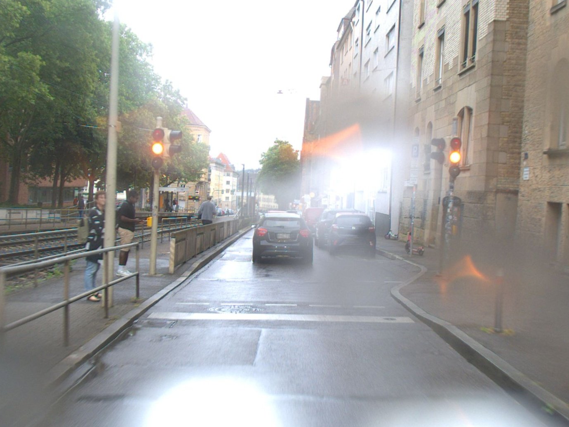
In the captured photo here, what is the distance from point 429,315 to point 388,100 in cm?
3211

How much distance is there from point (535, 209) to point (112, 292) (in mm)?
11435

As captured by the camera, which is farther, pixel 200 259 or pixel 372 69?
pixel 372 69

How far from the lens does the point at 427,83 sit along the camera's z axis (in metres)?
29.7

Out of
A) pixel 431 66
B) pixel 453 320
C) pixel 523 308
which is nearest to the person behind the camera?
pixel 453 320

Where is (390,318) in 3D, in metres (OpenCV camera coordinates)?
(1.38, 1.30, 8.66)

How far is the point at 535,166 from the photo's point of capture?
16.9 m

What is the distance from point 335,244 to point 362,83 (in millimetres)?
31064

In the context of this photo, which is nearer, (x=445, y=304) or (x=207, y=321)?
(x=207, y=321)

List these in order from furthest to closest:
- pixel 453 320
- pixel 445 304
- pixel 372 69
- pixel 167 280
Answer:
pixel 372 69
pixel 167 280
pixel 445 304
pixel 453 320

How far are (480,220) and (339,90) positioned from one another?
48.2 metres

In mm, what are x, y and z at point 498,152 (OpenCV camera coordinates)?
(6690, -1809, 20692)

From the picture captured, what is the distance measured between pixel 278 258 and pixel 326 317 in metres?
11.4

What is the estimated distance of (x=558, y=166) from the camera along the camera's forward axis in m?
15.4

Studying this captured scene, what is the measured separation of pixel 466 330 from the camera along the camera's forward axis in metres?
7.46

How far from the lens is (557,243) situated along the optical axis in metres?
16.0

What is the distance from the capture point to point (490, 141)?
67.9ft

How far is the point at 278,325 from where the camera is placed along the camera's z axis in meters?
8.08

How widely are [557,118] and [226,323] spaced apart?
11154 mm

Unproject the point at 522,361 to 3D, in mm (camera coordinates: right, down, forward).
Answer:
(2055, 1216, 5725)

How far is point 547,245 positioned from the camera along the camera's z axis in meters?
16.0

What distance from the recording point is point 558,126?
15.6m
